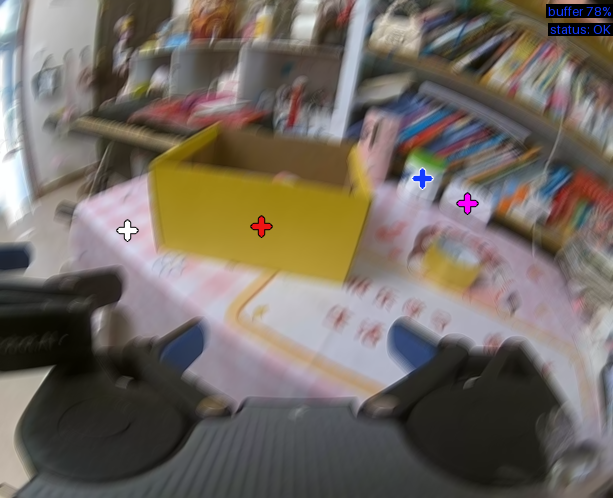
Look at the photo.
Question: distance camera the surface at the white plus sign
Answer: Along the camera's viewing axis, the surface at the white plus sign is 0.364 meters out.

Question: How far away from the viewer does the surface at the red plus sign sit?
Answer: The camera sees the surface at the red plus sign at a depth of 0.304 meters.

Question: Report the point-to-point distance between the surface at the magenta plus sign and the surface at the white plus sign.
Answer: A straight line from the surface at the magenta plus sign to the surface at the white plus sign would be 0.662 meters long.

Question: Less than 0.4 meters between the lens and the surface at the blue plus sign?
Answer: no

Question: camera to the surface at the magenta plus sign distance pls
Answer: Looking through the camera, the surface at the magenta plus sign is about 0.551 meters away.

